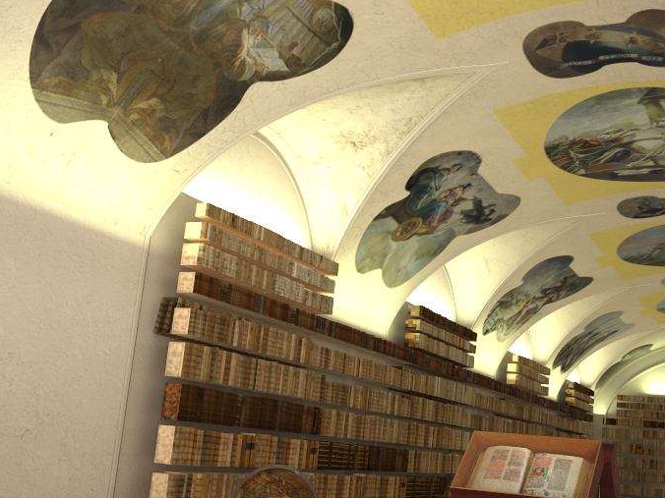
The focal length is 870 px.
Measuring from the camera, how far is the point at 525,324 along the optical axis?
2520 centimetres

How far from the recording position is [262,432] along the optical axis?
14.3 metres

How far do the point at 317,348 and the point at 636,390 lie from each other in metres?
26.2

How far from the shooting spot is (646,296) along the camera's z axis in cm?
2750

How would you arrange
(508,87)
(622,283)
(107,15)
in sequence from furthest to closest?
(622,283)
(508,87)
(107,15)

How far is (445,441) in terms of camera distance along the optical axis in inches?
786

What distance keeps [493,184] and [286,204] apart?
4.22 m

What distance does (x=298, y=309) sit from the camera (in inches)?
556

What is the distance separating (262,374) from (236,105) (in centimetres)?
406

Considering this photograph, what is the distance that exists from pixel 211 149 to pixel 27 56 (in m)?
3.11

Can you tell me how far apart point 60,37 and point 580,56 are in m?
7.10

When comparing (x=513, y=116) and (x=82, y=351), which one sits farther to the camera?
(x=513, y=116)

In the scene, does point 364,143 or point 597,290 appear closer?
point 364,143

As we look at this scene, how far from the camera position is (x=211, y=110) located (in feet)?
37.5

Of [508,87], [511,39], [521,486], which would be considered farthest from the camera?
[508,87]

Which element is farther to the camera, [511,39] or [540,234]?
[540,234]

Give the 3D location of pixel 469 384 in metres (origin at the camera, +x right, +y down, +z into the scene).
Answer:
(3.56, 3.52, 22.32)

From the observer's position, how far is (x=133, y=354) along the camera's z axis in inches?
451

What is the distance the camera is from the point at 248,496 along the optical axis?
9194mm

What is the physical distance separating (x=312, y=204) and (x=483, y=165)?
3201 millimetres

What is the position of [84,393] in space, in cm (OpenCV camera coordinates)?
(-299, 175, 1066)

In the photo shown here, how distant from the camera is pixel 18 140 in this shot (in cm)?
968

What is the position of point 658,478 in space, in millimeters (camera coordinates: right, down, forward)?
(13382, 9445, 34704)
